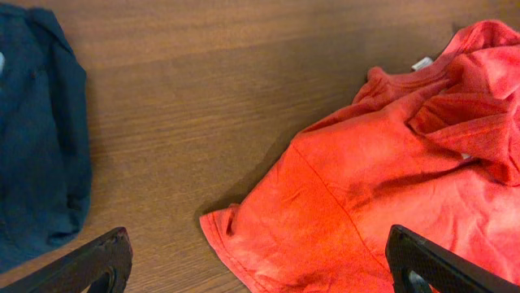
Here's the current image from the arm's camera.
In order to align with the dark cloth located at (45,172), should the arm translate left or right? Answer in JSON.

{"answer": "left"}

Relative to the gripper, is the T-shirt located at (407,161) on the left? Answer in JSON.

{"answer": false}

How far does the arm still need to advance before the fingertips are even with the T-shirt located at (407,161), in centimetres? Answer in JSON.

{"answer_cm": 18.7}

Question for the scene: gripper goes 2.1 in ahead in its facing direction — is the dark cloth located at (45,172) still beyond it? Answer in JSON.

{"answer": true}

